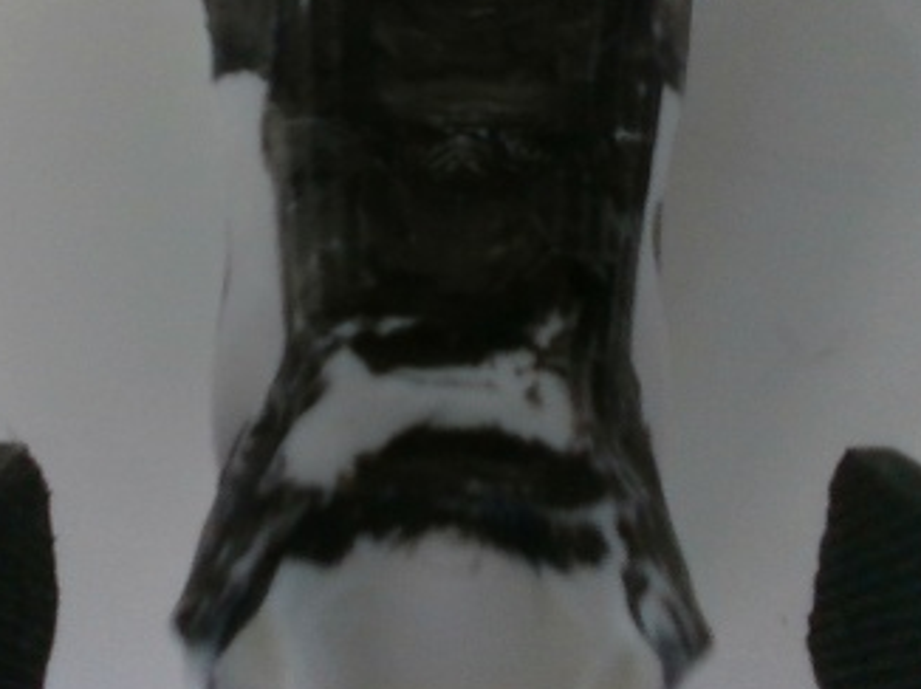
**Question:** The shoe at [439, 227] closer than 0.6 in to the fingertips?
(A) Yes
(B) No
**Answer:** B

